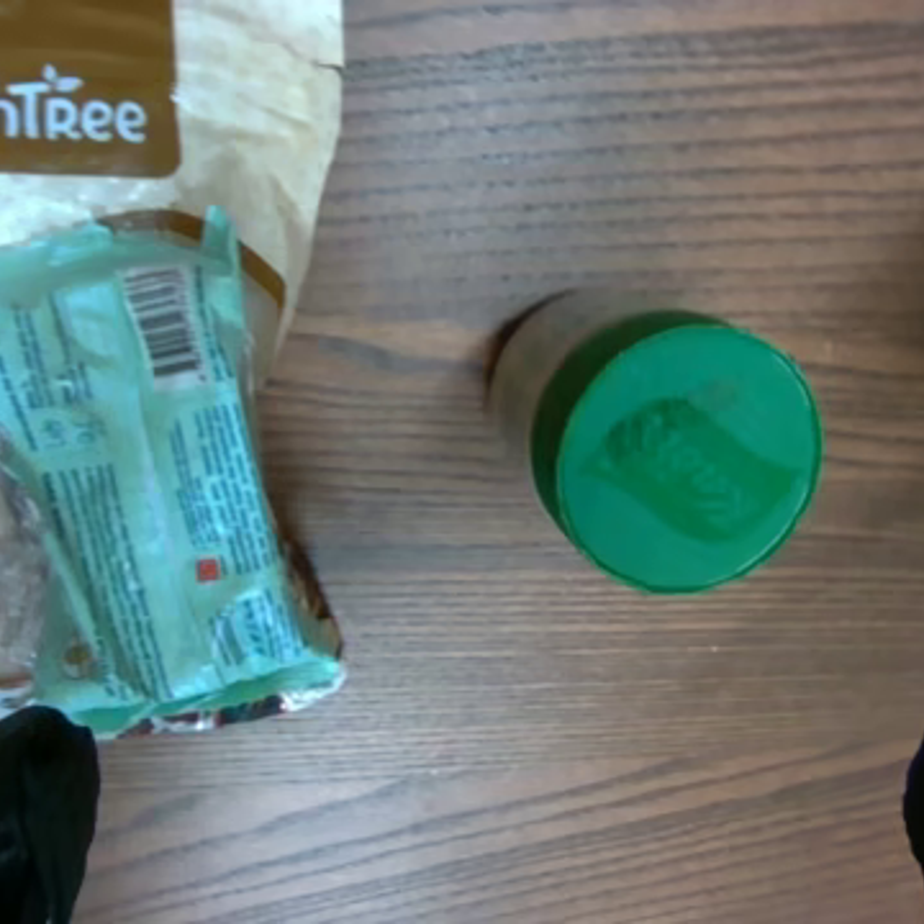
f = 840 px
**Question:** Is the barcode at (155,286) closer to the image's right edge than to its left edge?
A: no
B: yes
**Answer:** A

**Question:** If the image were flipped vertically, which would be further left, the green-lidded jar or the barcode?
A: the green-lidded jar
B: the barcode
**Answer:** B

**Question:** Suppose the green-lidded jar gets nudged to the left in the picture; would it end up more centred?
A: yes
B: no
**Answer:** A

